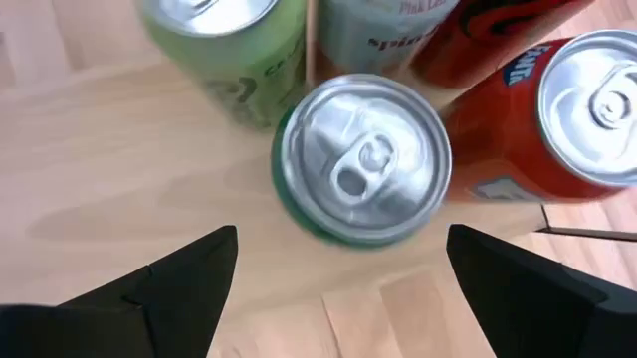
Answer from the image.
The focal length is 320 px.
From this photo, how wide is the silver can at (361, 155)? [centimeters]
5.4 centimeters.
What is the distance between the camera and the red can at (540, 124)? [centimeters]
10.9 centimeters.
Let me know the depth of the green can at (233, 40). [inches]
4.5 inches.
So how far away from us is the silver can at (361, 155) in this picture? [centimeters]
10.1 centimeters.
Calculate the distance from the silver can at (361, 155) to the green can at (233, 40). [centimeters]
6.3 centimeters.
